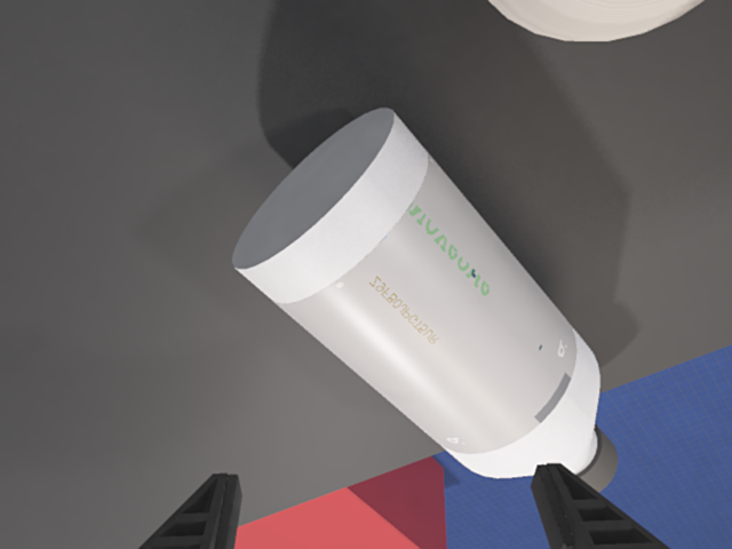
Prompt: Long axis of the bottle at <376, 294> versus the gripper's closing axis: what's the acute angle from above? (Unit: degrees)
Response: 49°.

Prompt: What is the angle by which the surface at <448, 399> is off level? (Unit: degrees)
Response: 2°.

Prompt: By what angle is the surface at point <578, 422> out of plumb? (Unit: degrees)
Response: 49°.

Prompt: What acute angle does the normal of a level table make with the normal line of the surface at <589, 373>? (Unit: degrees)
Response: 72°.

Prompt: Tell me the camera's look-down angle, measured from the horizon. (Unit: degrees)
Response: 53°.

